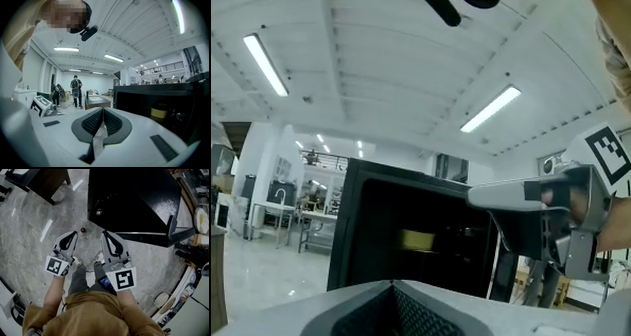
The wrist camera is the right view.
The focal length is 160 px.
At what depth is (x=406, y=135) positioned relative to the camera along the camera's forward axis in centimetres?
365.6

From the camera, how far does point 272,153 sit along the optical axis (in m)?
2.57

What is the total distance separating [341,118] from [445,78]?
2.10 meters

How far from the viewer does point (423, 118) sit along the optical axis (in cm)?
322.3

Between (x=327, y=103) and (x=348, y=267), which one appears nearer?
(x=348, y=267)

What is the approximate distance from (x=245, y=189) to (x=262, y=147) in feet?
3.48

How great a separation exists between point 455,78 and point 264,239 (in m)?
4.50

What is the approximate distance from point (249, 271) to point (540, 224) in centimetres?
239.2

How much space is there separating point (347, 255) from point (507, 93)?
2341 mm

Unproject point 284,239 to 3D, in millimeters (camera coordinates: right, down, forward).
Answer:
(-2741, 1379, 2303)

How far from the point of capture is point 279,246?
2025mm

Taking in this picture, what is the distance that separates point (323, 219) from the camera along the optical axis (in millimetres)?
2374

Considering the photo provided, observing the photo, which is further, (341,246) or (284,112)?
(284,112)

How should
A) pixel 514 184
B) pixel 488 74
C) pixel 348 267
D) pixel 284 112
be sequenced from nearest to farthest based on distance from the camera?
pixel 514 184 < pixel 348 267 < pixel 488 74 < pixel 284 112

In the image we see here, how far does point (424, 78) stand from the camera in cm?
229.3

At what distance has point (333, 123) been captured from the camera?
320.6 cm

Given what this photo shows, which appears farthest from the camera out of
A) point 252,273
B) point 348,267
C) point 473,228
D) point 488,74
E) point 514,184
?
point 488,74

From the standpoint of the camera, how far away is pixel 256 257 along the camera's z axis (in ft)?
4.22

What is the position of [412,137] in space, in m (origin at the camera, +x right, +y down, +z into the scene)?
(-0.196, -0.702, 3.684)

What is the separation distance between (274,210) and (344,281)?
3.23 meters

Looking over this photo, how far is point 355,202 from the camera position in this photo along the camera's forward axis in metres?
0.27

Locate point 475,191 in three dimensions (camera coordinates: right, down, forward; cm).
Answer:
(6.2, 2.5, 18.0)

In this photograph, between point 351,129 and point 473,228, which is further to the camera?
point 351,129
